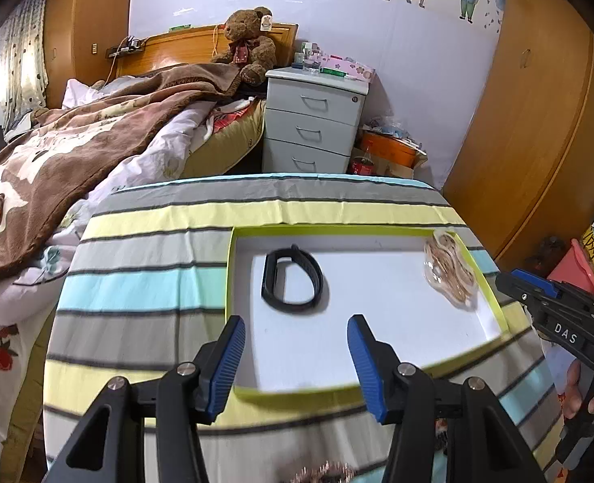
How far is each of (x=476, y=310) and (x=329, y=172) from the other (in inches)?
35.80

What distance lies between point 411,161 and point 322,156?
0.484m

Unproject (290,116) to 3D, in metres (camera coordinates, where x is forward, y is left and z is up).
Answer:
(0.920, 0.024, 0.508)

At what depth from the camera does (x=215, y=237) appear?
25.8 cm

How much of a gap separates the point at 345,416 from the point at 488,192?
1034 mm

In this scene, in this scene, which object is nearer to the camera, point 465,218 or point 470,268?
point 470,268

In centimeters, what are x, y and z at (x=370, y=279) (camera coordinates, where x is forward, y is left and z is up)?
(24.5, -7.6, -3.8)

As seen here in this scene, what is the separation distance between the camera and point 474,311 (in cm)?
23.1

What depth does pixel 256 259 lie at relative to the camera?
0.242 metres

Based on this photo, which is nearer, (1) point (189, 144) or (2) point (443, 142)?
(1) point (189, 144)

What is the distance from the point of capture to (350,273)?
24.6 cm

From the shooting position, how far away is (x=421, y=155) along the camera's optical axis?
109.1cm

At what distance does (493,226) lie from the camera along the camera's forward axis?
2.309ft

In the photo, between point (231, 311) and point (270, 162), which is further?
point (270, 162)

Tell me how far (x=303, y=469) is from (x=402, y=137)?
138.8cm

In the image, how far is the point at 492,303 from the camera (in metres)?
0.209

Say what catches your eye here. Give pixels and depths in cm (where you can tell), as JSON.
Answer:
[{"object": "black wristband", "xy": [293, 278], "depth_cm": 23.3}, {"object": "brown blanket", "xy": [76, 148]}]

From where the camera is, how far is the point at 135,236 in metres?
0.245
